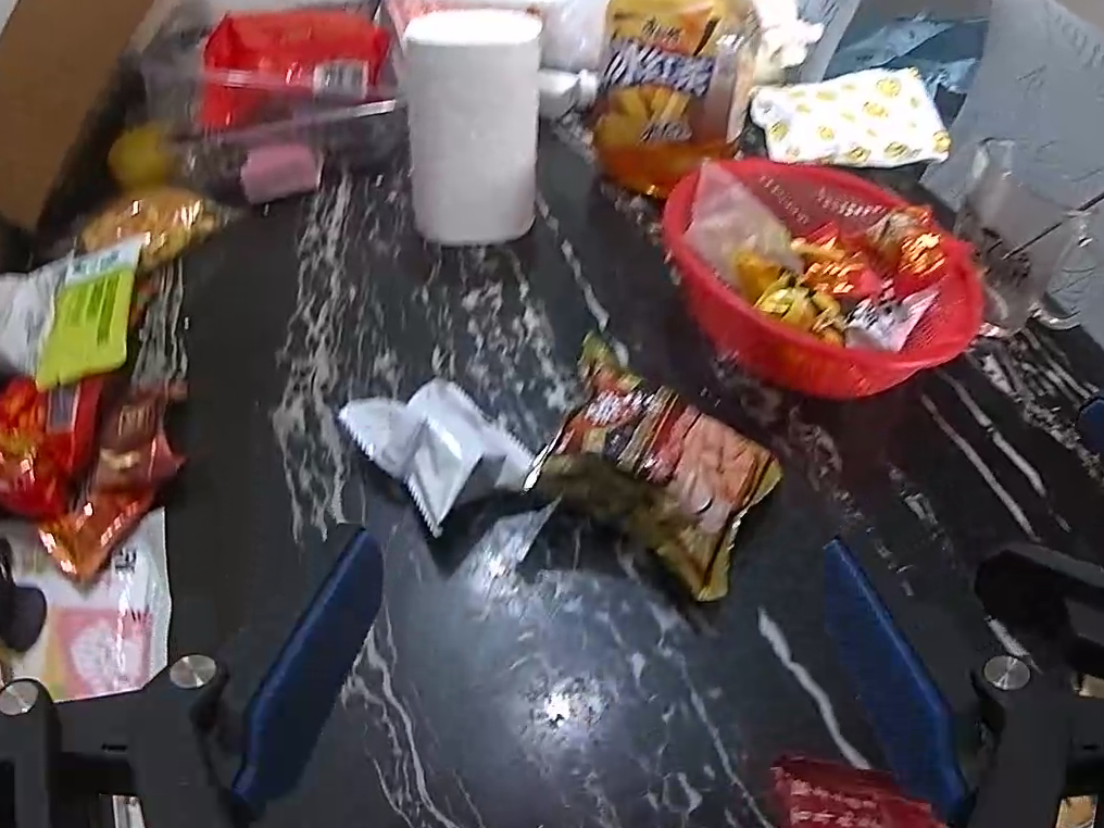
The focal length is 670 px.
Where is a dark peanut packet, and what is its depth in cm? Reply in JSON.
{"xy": [636, 458], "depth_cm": 23.7}
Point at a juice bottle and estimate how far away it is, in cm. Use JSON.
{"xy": [684, 36], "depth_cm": 37.3}
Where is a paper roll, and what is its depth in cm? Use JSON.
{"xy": [466, 60], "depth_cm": 31.7}
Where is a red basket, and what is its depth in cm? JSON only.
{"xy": [774, 350], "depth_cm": 29.4}
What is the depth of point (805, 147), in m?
0.501
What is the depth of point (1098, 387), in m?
0.360
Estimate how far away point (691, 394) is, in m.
0.325
